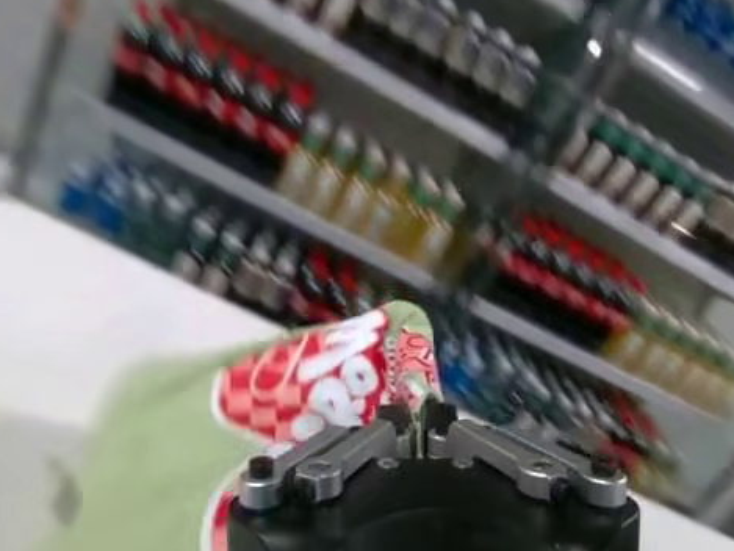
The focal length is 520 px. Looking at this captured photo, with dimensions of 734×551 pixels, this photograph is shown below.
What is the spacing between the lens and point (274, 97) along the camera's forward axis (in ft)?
3.824

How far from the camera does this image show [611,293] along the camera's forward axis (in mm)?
1334

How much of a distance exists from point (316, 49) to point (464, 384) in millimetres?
901

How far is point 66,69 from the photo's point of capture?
1085 millimetres

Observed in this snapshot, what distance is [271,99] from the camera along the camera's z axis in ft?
3.812

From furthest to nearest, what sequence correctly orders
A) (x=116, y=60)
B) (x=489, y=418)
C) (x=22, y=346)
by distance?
1. (x=489, y=418)
2. (x=116, y=60)
3. (x=22, y=346)

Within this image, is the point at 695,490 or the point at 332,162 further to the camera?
the point at 695,490

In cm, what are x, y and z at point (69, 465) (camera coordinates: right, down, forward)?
(-17.5, 11.2, 30.7)

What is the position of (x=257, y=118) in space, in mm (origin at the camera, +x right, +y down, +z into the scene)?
(-244, -351, 1166)

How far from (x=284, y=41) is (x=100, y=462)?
1272 mm

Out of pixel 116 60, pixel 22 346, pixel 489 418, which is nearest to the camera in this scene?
pixel 22 346

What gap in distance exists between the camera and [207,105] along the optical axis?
45.30 inches

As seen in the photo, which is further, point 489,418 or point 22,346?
point 489,418

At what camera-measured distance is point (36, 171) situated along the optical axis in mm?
1159

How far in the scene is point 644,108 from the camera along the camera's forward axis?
142.4 centimetres

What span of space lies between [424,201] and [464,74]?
0.990 feet

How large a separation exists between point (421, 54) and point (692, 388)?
117.7 centimetres

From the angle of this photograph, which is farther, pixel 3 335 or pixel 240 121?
pixel 240 121

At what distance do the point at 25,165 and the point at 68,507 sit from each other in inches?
41.78

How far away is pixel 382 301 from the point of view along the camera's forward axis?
1405mm

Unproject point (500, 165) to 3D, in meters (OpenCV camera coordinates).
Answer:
(0.315, -0.260, 1.205)

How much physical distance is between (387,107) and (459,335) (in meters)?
0.677

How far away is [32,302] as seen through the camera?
0.404 metres
